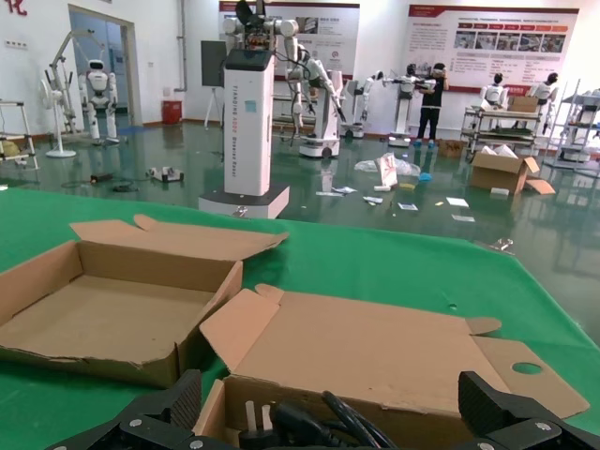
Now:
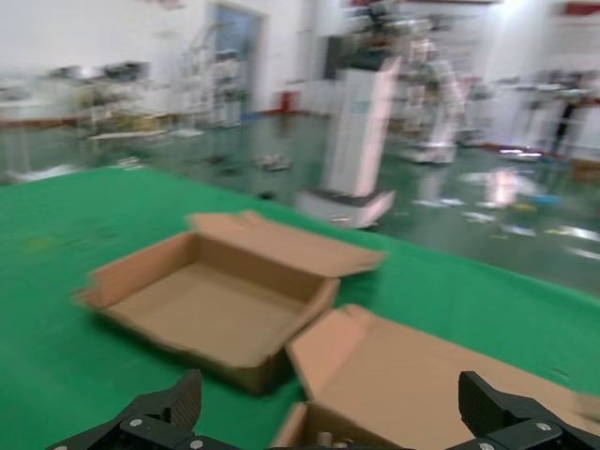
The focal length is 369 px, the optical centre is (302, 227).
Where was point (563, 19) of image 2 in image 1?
[412, 19]
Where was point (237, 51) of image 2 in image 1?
[101, 61]
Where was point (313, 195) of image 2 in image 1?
[210, 201]
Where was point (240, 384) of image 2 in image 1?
[152, 383]
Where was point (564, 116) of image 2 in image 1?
[423, 104]
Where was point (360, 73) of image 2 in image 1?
[237, 74]
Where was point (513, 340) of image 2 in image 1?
[410, 287]
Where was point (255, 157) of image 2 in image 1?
[142, 172]
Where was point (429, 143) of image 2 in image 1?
[315, 139]
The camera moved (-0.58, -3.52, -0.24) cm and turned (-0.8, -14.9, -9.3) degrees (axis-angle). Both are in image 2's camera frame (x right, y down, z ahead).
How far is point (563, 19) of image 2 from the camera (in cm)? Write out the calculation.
In image 1: (412, 19)
Lens distortion: small
Without the rotation = (412, 19) rotated by (0.8, 14.9, 9.3) degrees = (569, 15)
Shift in x = 569 - 563 = 6 px, too small to triangulate
Depth by eye ≈ 527.5 cm
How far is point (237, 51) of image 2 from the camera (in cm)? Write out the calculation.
In image 1: (101, 61)
Lens distortion: small
Without the rotation = (101, 61) rotated by (0.8, 14.9, 9.3) degrees = (237, 49)
Shift in y = 49 - 51 = -2 px, too small to triangulate
Depth by eye ≈ 584.0 cm
